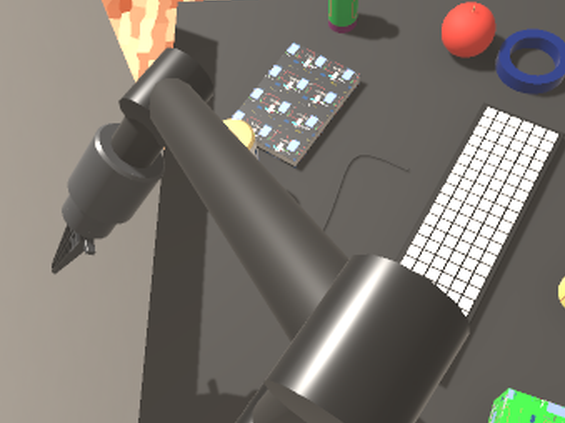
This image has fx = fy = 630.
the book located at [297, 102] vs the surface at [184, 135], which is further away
The book located at [297, 102] is further.

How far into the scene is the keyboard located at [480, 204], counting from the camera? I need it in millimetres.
Its depth is about 936 millimeters.

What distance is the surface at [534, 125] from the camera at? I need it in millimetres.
About 997 millimeters from the camera.

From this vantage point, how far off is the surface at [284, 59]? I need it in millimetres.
Its depth is about 1084 millimeters.

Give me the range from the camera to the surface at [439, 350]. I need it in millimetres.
Approximately 238 millimeters.

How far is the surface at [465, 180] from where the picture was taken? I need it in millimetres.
I'd say 956 millimeters.

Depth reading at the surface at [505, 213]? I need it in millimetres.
About 925 millimeters from the camera.

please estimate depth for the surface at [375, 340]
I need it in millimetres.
Close to 229 millimeters.

